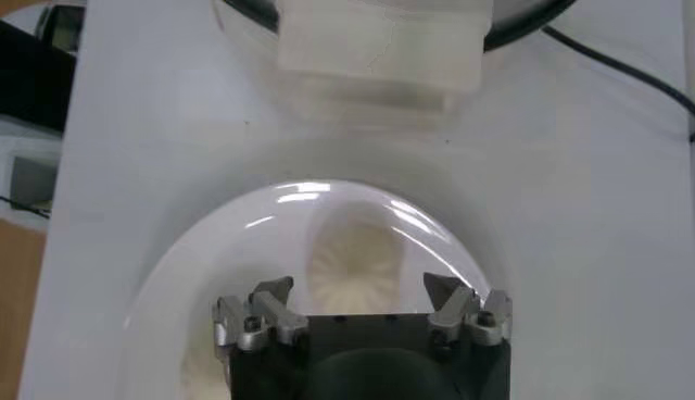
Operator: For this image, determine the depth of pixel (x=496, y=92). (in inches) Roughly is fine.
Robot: It's 14 inches away.
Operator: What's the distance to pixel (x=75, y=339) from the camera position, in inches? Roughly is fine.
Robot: It's roughly 12 inches from the lens.
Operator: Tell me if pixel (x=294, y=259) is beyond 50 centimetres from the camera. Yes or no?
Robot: No
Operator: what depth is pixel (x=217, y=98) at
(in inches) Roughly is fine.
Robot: Depth: 13 inches.
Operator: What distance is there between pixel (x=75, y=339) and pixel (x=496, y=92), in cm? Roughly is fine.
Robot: That's roughly 44 centimetres.
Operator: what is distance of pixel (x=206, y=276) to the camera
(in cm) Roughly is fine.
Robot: 30 centimetres from the camera.
